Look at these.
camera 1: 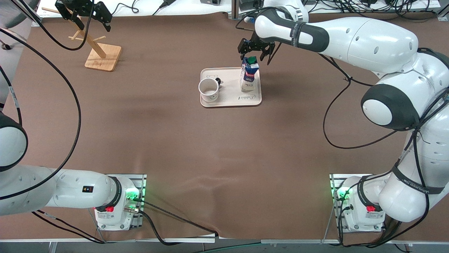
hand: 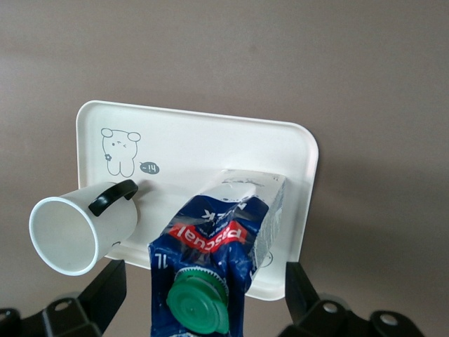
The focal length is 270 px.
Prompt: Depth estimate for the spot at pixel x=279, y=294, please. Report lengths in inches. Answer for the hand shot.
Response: 12.9 inches

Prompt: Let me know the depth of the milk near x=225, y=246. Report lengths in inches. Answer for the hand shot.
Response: 5.9 inches

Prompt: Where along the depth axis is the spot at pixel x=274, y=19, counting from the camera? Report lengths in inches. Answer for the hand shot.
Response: 11.0 inches

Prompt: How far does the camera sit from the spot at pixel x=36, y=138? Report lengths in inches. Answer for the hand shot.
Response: 15.5 inches

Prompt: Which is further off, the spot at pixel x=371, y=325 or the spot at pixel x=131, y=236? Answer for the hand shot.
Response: The spot at pixel x=131, y=236

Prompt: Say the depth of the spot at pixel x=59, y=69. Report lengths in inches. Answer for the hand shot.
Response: 14.1 inches

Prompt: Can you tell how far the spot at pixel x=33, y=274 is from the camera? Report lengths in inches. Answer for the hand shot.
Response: 18.0 inches

